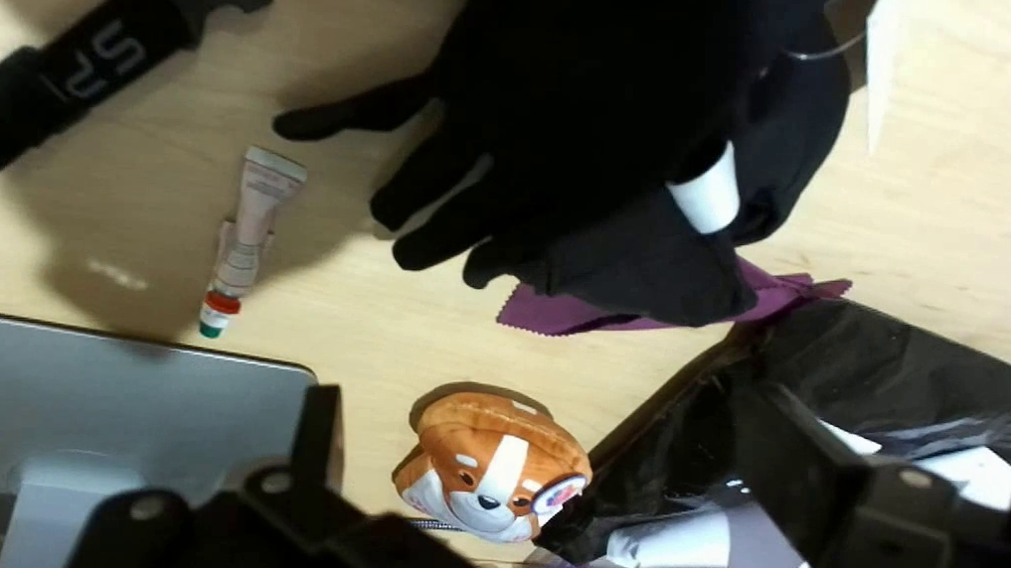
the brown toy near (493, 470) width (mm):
109
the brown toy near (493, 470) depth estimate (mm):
443
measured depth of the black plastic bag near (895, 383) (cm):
44.2
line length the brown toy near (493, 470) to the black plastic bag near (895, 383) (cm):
24.9
